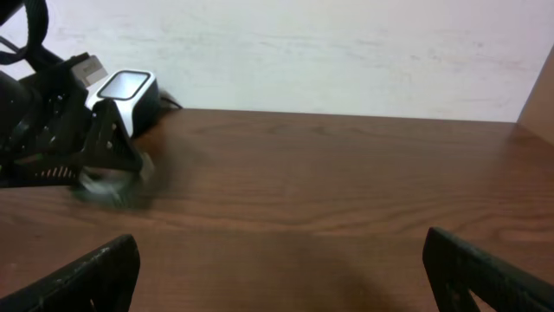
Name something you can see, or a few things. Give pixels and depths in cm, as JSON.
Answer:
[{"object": "scanner", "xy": [126, 87], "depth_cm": 49.6}]

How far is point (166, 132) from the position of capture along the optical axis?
0.52m

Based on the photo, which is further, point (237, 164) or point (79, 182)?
point (237, 164)

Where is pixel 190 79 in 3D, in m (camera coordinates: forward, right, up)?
(0.582, -0.173, 0.157)

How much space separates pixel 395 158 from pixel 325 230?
0.724 feet

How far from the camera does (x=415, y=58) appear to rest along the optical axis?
1.840 feet

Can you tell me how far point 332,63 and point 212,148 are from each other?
0.30 m

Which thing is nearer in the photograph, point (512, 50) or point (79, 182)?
point (79, 182)

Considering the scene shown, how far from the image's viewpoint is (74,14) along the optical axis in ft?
1.71

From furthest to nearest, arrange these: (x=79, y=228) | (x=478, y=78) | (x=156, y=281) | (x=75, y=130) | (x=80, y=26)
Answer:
1. (x=478, y=78)
2. (x=80, y=26)
3. (x=79, y=228)
4. (x=156, y=281)
5. (x=75, y=130)

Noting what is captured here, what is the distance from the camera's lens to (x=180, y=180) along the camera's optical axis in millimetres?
397

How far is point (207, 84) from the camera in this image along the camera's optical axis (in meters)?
0.59

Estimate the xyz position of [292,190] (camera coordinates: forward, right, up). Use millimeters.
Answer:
(389, 25, -49)

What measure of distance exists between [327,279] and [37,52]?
34.9cm

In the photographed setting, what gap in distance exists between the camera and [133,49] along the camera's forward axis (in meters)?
0.55

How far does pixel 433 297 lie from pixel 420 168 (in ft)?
0.78

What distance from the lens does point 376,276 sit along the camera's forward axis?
27.8 centimetres

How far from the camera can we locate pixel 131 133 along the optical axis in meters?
0.48
